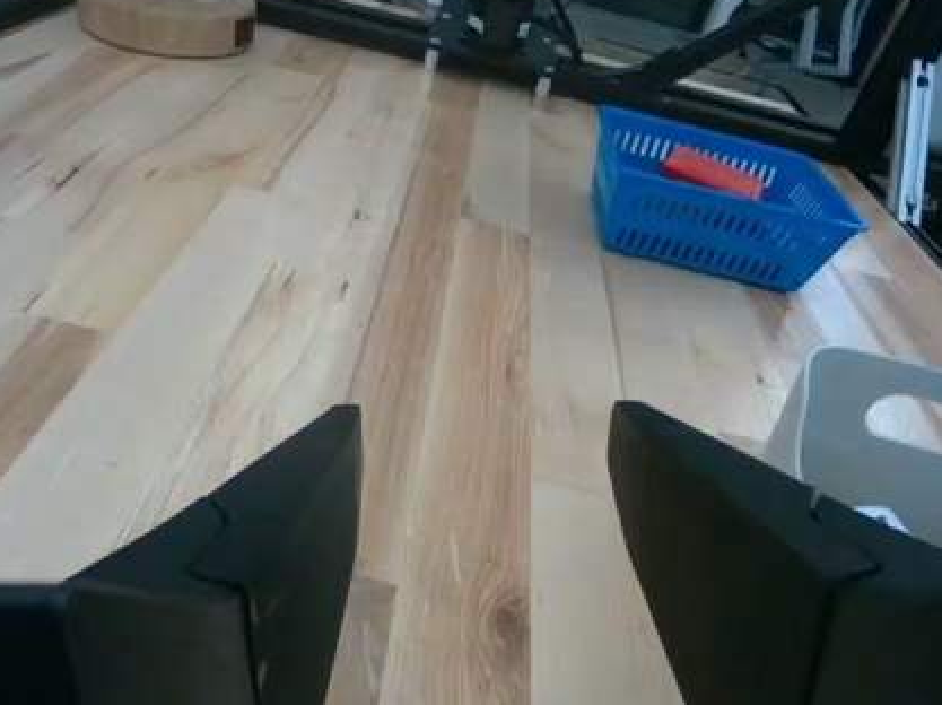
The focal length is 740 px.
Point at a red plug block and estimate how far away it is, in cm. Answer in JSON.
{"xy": [692, 166], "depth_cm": 51.7}
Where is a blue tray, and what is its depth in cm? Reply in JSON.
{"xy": [764, 242], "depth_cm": 44.2}
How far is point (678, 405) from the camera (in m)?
0.344
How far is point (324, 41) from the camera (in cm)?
68.8
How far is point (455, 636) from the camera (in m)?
0.226
